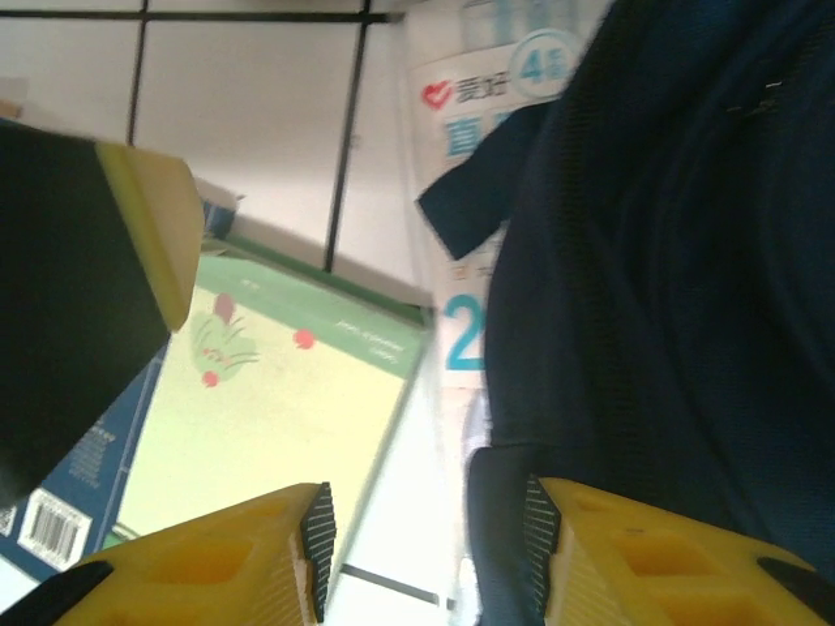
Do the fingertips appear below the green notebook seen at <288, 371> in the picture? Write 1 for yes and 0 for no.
1
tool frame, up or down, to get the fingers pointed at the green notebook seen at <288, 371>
down
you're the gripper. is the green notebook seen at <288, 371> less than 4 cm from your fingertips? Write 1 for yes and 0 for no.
0
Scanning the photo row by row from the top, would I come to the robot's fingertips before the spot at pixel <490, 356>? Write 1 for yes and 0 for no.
0
